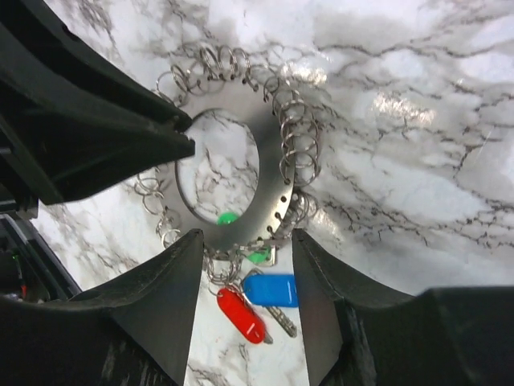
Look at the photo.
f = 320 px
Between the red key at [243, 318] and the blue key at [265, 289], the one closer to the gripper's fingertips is the blue key.
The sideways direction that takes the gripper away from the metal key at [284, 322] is left.
